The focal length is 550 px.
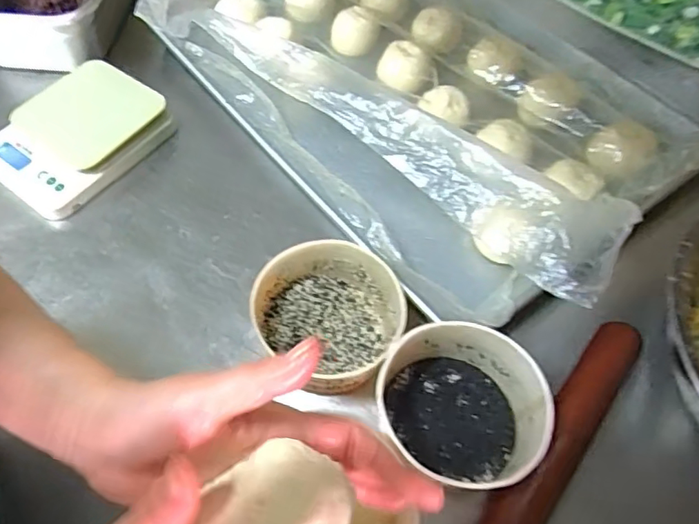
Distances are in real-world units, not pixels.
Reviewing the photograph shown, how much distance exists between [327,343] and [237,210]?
19.5 centimetres

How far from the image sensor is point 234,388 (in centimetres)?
22.2

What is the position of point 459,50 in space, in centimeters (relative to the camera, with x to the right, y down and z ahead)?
(13.8, -27.0, 72.7)

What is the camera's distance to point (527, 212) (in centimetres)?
45.0

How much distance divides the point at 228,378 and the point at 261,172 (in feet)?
1.488

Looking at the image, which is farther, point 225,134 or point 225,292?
point 225,134

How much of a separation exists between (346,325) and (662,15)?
332 mm

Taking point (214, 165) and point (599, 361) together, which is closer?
point (599, 361)

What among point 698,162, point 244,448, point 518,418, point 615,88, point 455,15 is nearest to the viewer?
point 244,448

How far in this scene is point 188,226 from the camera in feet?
1.913

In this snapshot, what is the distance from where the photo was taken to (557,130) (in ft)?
2.142

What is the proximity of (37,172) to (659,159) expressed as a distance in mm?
682

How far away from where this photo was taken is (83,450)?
0.237m

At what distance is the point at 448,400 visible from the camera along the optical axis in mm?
492

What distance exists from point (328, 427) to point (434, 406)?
256 millimetres

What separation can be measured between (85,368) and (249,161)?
0.441 meters

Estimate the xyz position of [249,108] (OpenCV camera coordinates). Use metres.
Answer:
(-0.125, -0.189, 0.670)

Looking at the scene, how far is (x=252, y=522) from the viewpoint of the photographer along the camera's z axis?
20.7 centimetres

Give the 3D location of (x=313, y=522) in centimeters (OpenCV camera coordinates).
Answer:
(-1.4, 9.9, 20.4)

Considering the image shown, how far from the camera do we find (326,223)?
23.16 inches

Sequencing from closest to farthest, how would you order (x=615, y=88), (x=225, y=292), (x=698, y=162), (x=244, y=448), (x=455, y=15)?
1. (x=244, y=448)
2. (x=225, y=292)
3. (x=698, y=162)
4. (x=615, y=88)
5. (x=455, y=15)

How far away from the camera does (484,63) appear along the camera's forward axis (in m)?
0.694

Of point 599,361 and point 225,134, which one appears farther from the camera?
point 225,134
